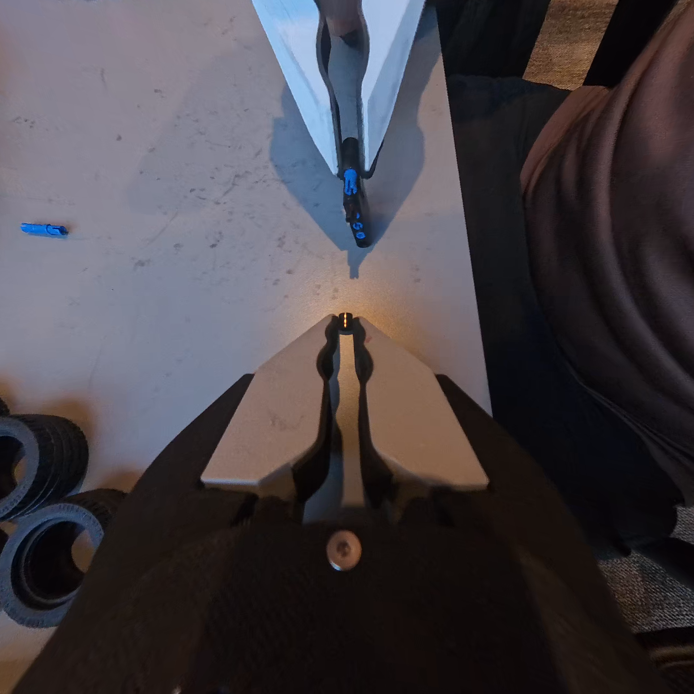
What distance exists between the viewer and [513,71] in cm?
73.4

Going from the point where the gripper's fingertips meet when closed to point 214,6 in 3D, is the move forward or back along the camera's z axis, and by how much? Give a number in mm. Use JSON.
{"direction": "forward", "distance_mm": 59}

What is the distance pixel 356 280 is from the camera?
16.1 cm

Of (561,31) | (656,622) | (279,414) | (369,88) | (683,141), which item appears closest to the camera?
(279,414)

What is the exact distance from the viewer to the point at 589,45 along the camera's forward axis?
109.3cm

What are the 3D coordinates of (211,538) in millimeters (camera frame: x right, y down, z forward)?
(-24, 34, 52)

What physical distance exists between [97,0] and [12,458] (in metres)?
0.32

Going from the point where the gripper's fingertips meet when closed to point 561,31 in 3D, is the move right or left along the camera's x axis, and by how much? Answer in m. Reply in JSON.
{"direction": "right", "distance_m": 0.818}

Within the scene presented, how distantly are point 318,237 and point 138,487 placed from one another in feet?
0.47

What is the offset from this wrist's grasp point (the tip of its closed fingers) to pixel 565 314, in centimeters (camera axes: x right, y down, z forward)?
(16.9, -1.0, 7.2)

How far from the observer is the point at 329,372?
115mm

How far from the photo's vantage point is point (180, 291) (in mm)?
161

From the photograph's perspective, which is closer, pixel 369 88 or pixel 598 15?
pixel 369 88

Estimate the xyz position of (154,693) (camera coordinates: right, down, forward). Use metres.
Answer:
(-0.024, 0.044, 0.037)

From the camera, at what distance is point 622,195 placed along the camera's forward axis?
18.0 cm

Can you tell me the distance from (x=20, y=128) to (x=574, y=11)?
1.86 m

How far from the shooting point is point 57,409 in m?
0.15

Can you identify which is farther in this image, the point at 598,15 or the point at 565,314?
the point at 598,15

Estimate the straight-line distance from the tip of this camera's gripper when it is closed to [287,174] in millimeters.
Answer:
101

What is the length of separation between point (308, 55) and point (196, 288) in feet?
0.38

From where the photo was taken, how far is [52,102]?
193mm

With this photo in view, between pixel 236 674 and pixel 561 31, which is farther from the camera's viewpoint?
pixel 561 31

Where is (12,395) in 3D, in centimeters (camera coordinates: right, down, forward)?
(-17.1, 2.5, 14.8)

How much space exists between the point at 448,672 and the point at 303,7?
18.0 cm

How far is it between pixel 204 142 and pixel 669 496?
0.42 m

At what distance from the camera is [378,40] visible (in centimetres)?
10.5

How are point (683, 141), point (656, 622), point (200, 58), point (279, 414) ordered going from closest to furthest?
1. point (279, 414)
2. point (683, 141)
3. point (200, 58)
4. point (656, 622)
